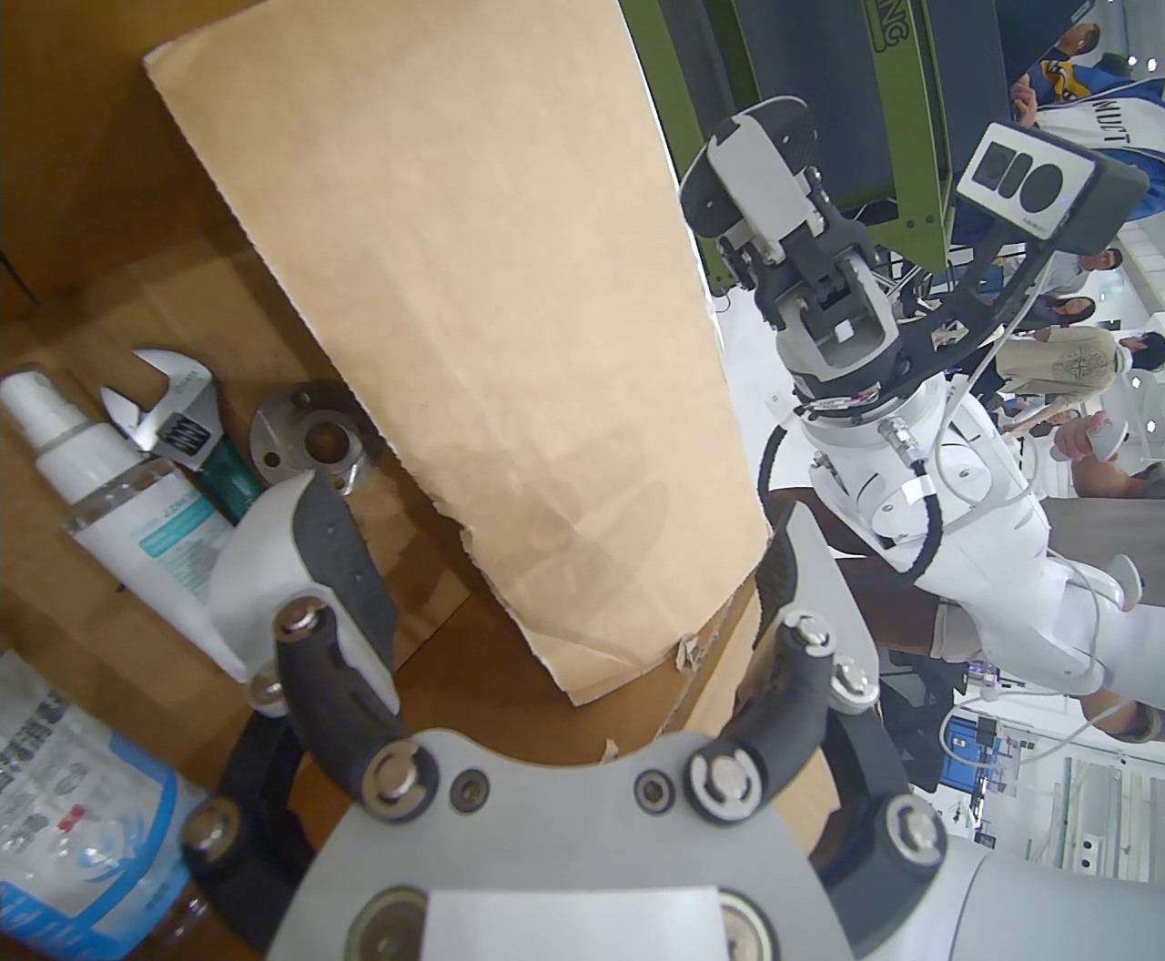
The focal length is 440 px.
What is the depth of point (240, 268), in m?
0.179
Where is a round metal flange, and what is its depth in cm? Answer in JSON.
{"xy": [304, 442], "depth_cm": 19.2}
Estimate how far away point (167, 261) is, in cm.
16.2
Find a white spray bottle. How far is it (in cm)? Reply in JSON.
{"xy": [119, 509], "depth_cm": 14.5}
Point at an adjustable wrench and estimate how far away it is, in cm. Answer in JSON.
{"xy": [175, 413], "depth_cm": 15.7}
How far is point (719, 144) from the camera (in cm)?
16.2
